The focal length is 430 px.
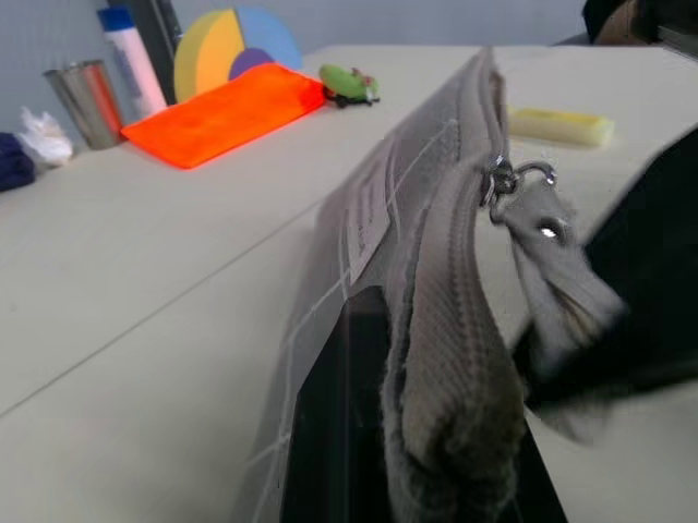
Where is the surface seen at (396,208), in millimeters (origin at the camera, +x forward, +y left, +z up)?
(125, -13, 16)

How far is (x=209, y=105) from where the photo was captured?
47.3cm

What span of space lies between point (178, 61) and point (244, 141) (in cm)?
20.2

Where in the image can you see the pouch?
(436,326)

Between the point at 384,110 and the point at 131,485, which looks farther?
the point at 384,110

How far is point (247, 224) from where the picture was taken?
0.291 meters

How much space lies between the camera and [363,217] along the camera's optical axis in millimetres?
141

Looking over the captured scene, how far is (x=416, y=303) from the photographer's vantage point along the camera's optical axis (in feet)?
0.212

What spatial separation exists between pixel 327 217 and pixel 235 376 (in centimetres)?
12.5

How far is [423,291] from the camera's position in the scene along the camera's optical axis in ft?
0.211

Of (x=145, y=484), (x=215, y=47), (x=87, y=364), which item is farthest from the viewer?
(x=215, y=47)

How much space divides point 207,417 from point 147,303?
99mm

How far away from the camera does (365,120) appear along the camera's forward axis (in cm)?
43.3

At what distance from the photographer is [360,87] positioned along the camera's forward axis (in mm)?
461

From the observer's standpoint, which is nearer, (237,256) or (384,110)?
(237,256)

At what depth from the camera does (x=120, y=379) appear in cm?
19.1

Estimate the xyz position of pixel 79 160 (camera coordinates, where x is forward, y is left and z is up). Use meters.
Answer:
(0.473, 0.302, 0.113)
